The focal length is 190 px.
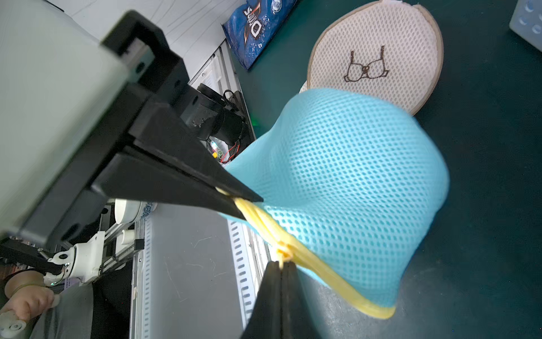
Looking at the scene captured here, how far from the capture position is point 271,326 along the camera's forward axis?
0.06 m

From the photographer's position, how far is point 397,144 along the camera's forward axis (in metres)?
0.12

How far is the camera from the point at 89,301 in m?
0.66

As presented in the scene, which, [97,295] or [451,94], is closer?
[451,94]

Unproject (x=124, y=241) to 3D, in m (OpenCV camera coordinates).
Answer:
(-0.496, 0.231, 0.613)

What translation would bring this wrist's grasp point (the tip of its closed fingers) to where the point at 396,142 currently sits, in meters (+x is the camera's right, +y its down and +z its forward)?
(0.077, -0.064, 0.029)

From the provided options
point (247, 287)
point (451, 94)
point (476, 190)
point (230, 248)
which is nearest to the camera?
point (476, 190)

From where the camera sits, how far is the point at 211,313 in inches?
14.53

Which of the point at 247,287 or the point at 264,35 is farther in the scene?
the point at 264,35

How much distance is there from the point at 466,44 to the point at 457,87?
0.179ft

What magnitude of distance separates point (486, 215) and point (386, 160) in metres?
0.17

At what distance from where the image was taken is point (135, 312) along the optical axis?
1.710 ft

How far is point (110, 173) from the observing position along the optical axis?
0.235ft

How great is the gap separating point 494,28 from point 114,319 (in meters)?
1.16

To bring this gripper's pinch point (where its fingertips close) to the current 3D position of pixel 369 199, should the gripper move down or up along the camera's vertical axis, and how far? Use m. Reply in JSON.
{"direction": "up", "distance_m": 0.031}

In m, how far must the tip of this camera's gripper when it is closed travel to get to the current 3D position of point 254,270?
0.27

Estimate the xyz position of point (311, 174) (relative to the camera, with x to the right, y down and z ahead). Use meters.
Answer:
(0.023, 0.006, 0.131)

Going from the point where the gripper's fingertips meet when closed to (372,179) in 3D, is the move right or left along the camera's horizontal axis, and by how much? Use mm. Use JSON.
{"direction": "right", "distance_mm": 59}

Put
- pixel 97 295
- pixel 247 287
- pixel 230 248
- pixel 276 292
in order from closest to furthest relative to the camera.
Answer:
1. pixel 276 292
2. pixel 247 287
3. pixel 230 248
4. pixel 97 295

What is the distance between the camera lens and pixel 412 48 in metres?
0.21

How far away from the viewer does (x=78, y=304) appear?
2.118ft

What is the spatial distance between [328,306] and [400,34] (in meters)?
0.33

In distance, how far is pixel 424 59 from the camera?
0.21m

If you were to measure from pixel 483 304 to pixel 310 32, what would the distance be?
447 mm

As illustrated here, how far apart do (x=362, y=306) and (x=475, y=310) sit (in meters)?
0.18

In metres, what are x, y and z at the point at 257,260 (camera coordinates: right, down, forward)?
(-0.037, 0.157, 0.336)
